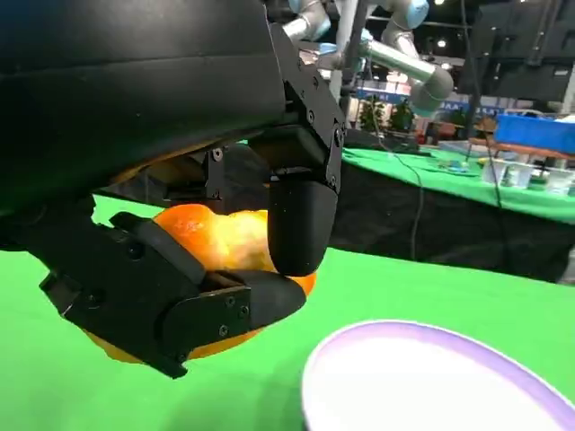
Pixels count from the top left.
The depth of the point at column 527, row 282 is 0.518 m.
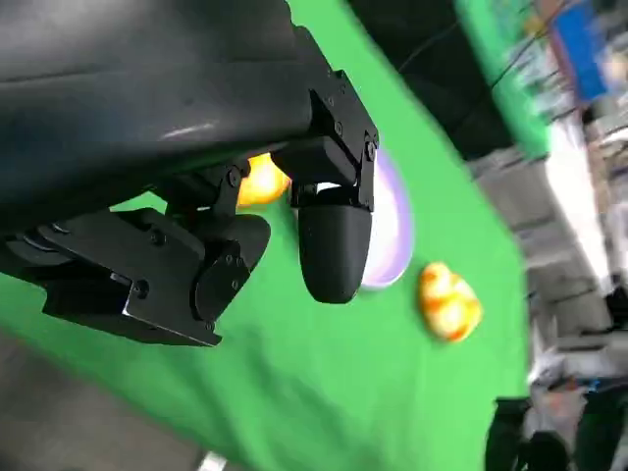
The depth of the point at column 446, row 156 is 0.706 m.
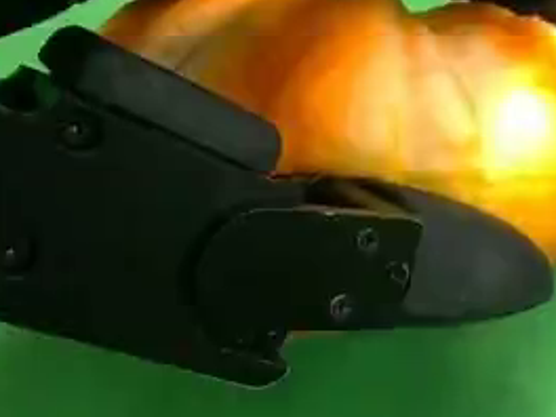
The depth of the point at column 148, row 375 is 0.154 m.
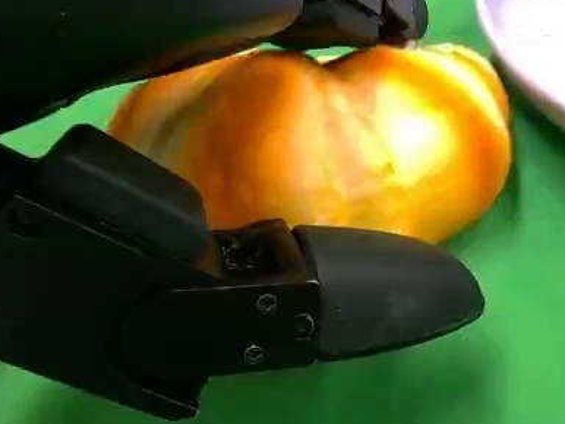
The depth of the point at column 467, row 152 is 0.127 m.
